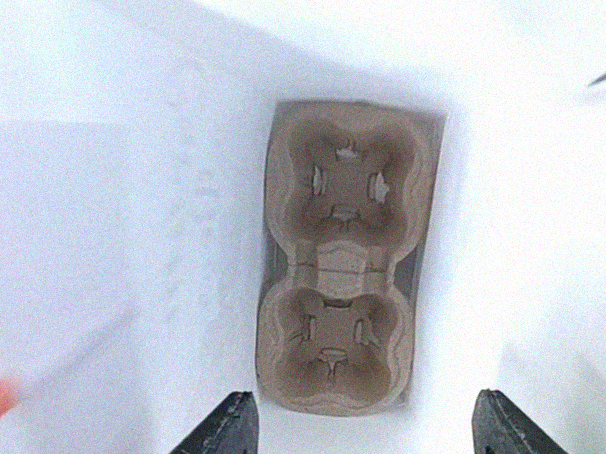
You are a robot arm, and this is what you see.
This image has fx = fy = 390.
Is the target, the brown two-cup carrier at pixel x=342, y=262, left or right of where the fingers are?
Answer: left
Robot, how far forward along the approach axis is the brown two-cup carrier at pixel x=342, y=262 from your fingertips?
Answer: 6.0 inches
